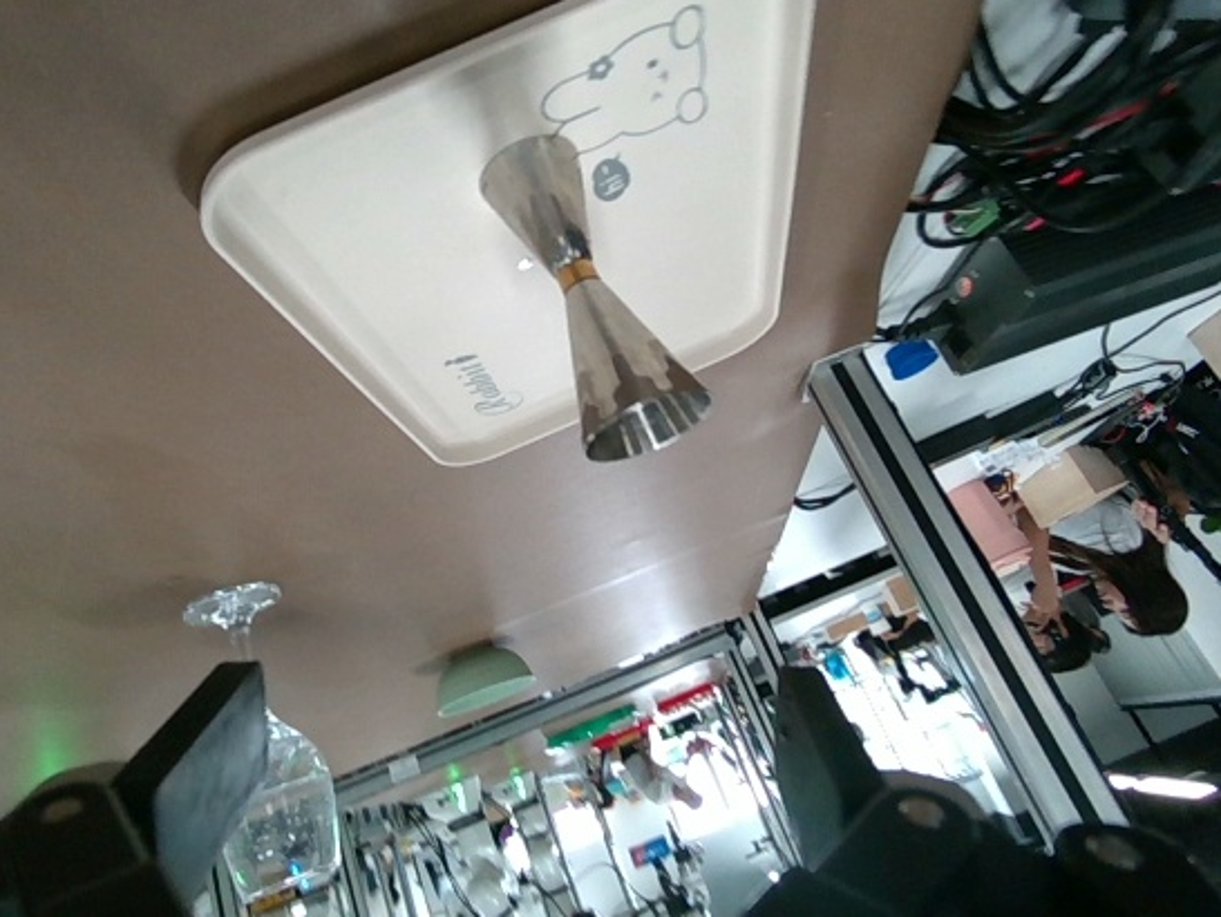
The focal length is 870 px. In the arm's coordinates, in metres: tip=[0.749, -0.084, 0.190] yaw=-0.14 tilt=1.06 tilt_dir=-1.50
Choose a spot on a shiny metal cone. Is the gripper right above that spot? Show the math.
Shiny metal cone: at (640, 401)
Spot straight below the gripper: (285, 36)
Gap right in the picture ≈ 0.066 m
Gap up in the picture ≈ -0.074 m
Picture right, in the arm's axes = (cos(yaw), sin(yaw)) = (cos(-0.14), sin(-0.14)) = (0.990, -0.140)
Picture up, in the arm's axes = (-sin(yaw), cos(yaw)) = (0.140, 0.990)
Move = gap right · picture right + gap up · picture up = 0.066 · (0.990, -0.140) + (-0.074) · (0.140, 0.990) = (0.055, -0.082) m
New position = tip + move = (0.749, -0.084) + (0.055, -0.082) = (0.804, -0.166) m
Distance to move = √(0.055² + (-0.082)²) = 0.099 m
Lined up (within 0.02 m)? 0.099 ≥ 0.02, so no
